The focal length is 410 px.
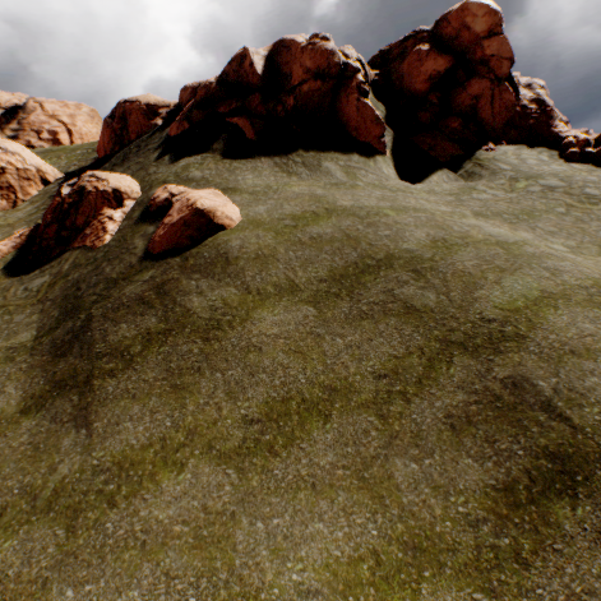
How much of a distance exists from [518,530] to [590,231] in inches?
525

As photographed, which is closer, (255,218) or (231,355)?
(231,355)

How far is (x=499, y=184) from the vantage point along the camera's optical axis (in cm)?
2018

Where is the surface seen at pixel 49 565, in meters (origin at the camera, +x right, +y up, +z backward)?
(-4.05, -4.27, -6.28)

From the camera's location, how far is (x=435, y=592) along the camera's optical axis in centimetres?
594

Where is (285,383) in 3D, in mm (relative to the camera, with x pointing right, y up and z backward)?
(-354, -1865, -9054)

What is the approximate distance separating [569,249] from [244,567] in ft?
45.8

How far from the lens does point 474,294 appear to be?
35.0ft

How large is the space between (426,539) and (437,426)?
7.16 feet

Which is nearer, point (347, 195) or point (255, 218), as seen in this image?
point (255, 218)

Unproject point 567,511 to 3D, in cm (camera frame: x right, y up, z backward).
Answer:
(430, -341, -656)

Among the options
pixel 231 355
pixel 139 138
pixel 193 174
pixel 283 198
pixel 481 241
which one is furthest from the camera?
pixel 139 138

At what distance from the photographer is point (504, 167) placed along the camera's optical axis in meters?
22.1

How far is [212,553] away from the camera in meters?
6.38

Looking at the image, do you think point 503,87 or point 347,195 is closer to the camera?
point 347,195

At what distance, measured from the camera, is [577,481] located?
22.4 ft

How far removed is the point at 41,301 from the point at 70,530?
9580mm

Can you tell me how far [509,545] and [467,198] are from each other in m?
15.1

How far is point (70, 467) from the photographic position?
7771mm

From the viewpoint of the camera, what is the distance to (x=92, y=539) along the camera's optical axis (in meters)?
6.58

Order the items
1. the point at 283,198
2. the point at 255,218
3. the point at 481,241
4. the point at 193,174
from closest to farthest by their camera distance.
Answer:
the point at 481,241 → the point at 255,218 → the point at 283,198 → the point at 193,174

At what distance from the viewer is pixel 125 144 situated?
92.3 feet

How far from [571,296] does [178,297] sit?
10.1 metres
